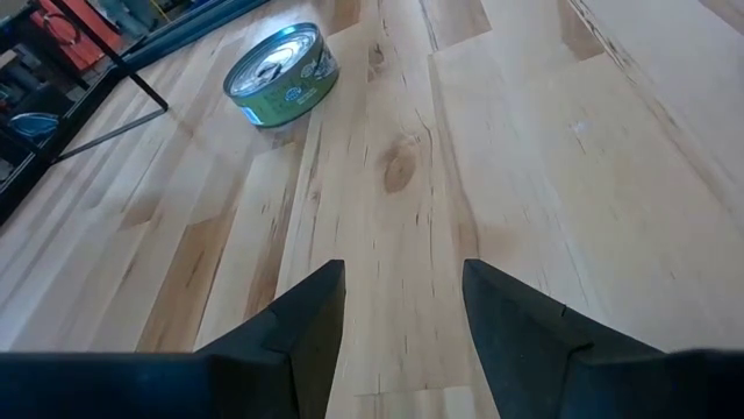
Where is the green-labelled tin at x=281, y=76 relative to my fingertips, in my own frame?

Left by 73 millimeters, up by 56 millimeters and forward by 174 millimeters.

